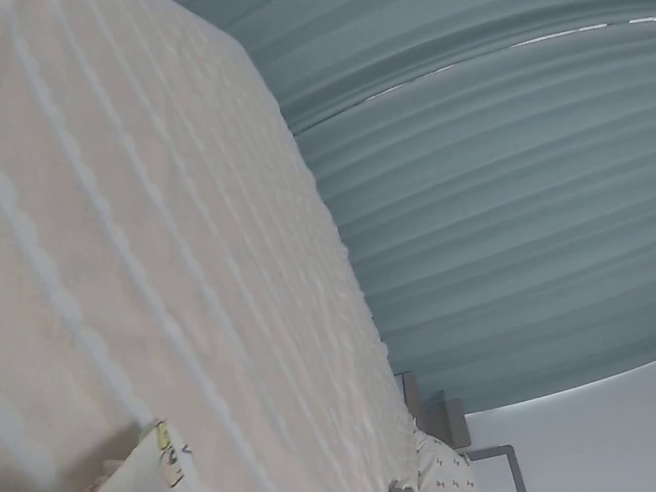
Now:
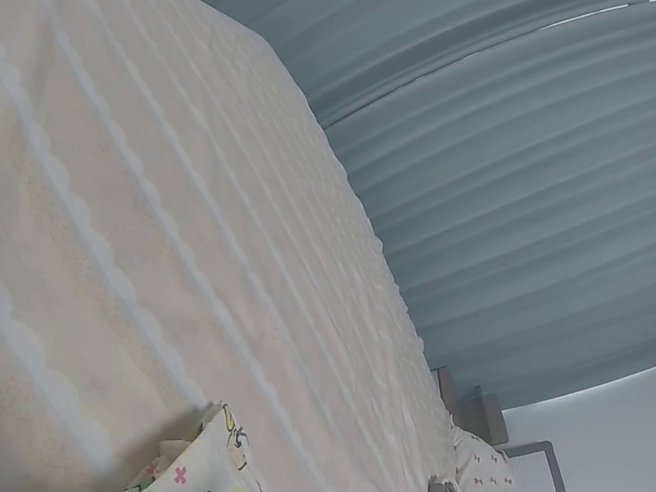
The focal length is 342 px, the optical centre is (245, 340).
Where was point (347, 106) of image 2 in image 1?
[319, 113]
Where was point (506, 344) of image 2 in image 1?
[468, 350]
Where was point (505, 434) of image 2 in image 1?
[467, 438]
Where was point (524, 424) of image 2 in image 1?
[486, 428]
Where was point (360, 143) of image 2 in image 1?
[330, 150]
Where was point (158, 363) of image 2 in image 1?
[103, 382]
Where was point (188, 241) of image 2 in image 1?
[139, 256]
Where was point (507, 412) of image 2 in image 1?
[469, 416]
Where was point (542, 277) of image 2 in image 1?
[505, 286]
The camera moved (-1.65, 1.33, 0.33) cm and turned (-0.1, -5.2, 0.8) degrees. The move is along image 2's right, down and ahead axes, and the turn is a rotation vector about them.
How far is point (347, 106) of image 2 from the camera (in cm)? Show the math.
In image 1: (319, 113)
Lens distortion: too large to triangulate
Depth ≈ 110.9 cm
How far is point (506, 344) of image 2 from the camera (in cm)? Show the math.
In image 1: (468, 350)
Lens distortion: too large to triangulate
Depth ≈ 144.0 cm
